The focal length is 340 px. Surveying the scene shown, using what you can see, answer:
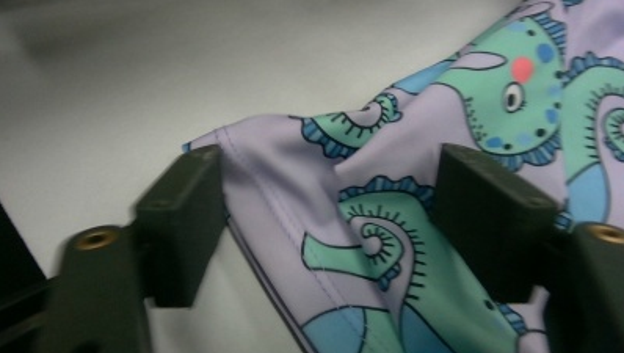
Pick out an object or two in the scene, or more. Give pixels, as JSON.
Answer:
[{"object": "patterned cloth", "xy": [414, 143]}]

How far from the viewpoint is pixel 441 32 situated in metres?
0.148

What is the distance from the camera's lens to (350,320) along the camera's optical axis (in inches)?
3.28

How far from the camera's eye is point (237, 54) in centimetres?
13.6

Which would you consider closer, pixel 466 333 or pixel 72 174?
pixel 466 333

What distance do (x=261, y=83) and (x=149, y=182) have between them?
0.176 feet

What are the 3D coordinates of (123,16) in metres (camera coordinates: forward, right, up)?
(0.143, -0.081, 0.068)

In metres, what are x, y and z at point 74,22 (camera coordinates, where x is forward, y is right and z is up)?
(0.139, -0.099, 0.064)

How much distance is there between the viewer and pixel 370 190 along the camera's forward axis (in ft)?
0.313

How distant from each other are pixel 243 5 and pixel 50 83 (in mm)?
83

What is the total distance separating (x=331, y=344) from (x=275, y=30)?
0.120 m

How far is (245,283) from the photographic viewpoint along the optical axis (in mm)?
92

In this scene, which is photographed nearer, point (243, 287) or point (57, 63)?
point (243, 287)

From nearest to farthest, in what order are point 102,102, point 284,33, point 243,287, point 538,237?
point 538,237
point 243,287
point 102,102
point 284,33

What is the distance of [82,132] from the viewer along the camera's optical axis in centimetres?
11.5

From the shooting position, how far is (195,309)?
9.2cm

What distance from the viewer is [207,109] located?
0.401ft
